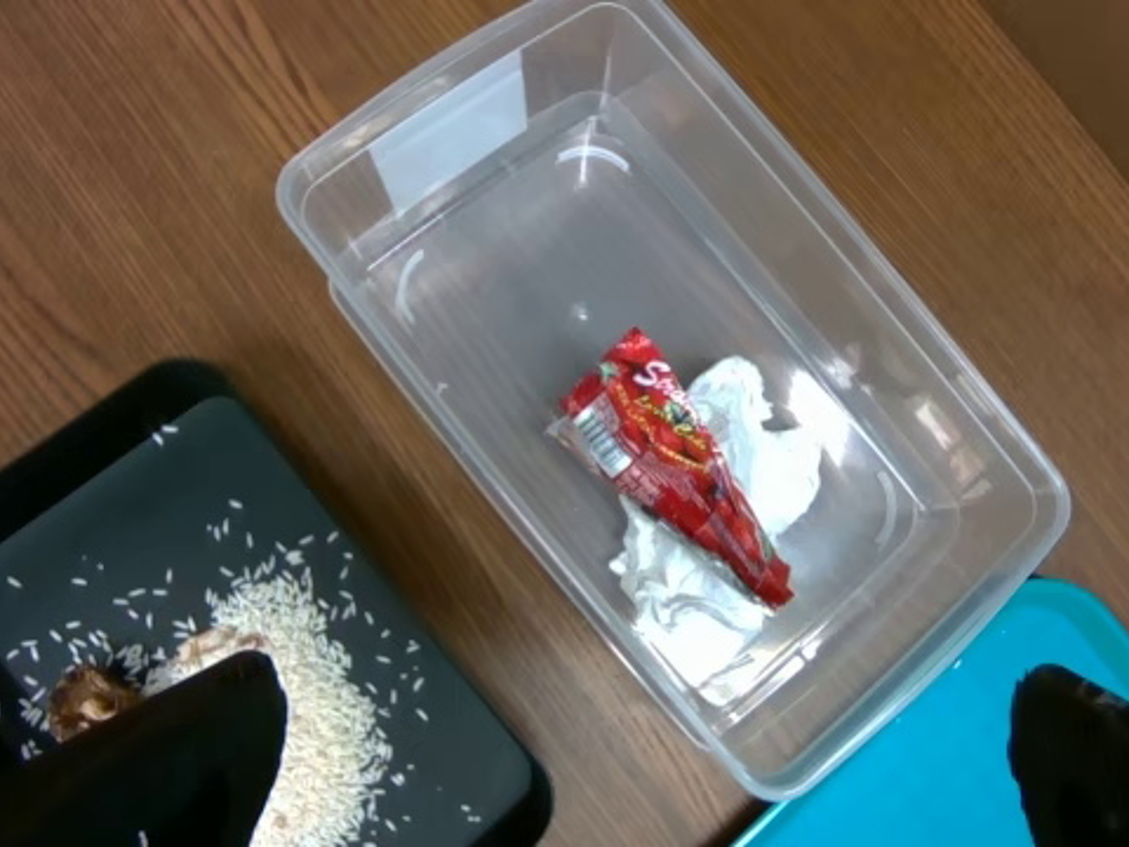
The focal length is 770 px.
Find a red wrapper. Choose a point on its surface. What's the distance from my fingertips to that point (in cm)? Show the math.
Where the fingertips would meet: at (645, 696), depth ≈ 9.5 cm
Red wrapper: at (685, 474), depth ≈ 33.5 cm
Forward = object depth − fingertip depth = 33.5 − 9.5 = 24.0 cm
Right of the fingertips ≈ 1.5 cm
Down from the fingertips ≈ -1.3 cm
Distance = √(forward² + right² + down²) = √(24.0² + 1.5² + (-1.3)²) = 24.1 cm
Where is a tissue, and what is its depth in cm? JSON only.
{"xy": [756, 459], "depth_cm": 37.5}
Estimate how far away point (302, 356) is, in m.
0.39
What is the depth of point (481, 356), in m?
0.40
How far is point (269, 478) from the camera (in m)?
0.37
